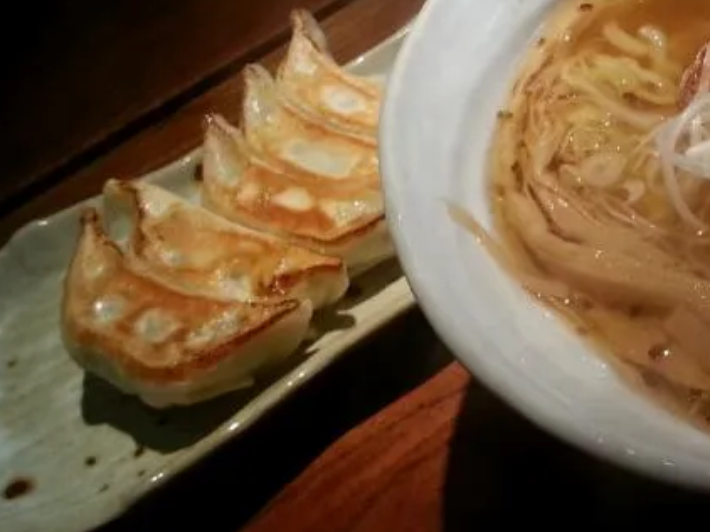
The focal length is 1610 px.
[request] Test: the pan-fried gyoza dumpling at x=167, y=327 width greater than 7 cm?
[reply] Nope
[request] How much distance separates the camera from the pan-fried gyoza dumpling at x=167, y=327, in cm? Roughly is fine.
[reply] 44 cm
